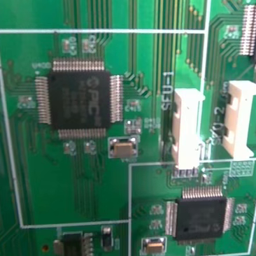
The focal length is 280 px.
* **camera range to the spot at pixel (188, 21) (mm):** 42
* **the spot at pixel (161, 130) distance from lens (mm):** 50
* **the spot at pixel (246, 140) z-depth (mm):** 48
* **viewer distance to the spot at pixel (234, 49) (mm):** 45
